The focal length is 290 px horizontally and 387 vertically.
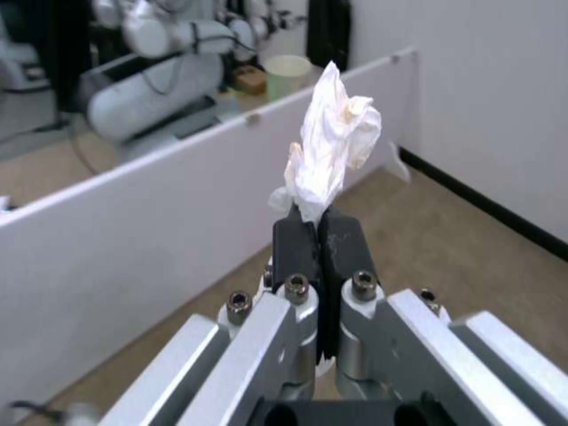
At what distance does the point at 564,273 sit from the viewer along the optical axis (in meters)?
1.01

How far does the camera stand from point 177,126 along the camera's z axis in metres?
1.15

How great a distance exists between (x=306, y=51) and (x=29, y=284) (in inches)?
61.68

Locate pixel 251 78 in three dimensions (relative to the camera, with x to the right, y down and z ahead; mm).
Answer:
(-220, -658, 1882)

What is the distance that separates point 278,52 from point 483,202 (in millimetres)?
1434

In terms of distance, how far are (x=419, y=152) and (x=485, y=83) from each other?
35.0 centimetres

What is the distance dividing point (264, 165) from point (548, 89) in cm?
95.8

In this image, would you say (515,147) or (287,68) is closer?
(515,147)

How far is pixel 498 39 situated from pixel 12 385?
1618 mm

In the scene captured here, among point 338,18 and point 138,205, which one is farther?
point 338,18

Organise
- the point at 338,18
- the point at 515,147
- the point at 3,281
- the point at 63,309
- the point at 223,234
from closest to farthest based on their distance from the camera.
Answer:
the point at 3,281
the point at 63,309
the point at 223,234
the point at 515,147
the point at 338,18

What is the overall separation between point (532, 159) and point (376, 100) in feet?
1.89

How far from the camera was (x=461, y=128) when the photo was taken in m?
1.20

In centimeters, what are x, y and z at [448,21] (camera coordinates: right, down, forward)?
(64.8, -56.7, 112.8)

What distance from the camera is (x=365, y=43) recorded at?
4.770 feet

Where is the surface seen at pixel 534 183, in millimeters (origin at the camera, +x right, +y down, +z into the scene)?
(917, -82, 1049)

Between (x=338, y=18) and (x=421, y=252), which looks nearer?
(x=421, y=252)

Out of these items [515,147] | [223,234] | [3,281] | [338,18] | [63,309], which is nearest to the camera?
[3,281]

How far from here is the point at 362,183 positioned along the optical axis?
4.385ft

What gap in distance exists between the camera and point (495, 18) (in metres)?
1.01

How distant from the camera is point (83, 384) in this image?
0.76 metres

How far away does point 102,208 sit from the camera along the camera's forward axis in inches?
25.34

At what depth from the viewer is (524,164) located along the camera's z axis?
105.6 centimetres
